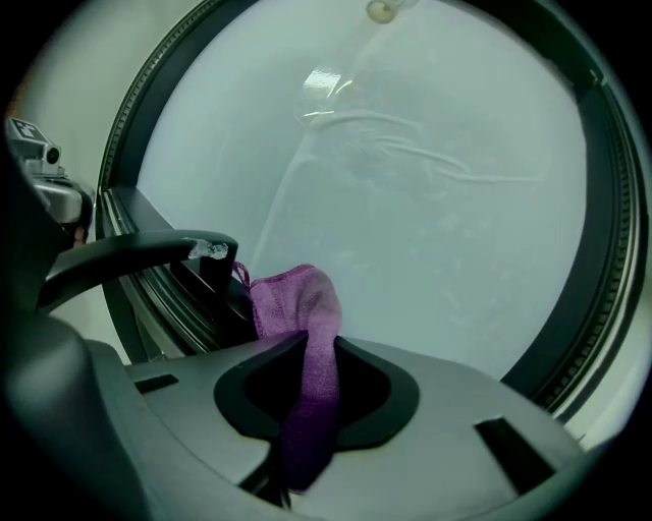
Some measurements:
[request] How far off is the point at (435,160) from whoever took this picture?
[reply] 3.9in.
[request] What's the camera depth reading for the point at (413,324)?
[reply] 5.2in.
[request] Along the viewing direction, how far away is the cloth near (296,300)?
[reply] 4.4in.
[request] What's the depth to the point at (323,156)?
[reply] 4.6in.
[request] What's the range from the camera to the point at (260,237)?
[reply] 5.7in.
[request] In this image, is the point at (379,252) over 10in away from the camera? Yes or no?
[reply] No.
